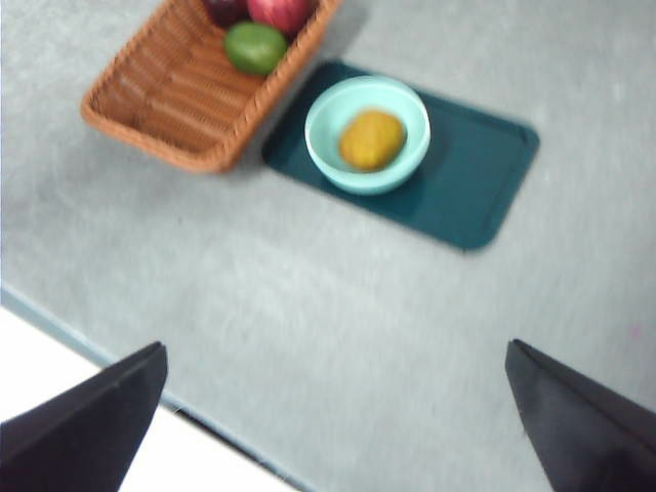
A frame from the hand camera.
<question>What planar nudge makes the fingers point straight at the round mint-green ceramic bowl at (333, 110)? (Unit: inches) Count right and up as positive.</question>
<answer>[-0.1, +1.1]</answer>
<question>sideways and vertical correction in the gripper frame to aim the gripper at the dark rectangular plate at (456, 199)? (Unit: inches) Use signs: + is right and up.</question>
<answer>[+4.8, -2.1]</answer>
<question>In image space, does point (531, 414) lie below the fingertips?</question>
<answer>yes</answer>
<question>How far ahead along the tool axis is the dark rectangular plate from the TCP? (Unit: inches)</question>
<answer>13.7</answer>
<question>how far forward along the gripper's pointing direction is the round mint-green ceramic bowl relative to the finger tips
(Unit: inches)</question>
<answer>15.3</answer>
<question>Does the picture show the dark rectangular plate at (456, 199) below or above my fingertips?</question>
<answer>above</answer>
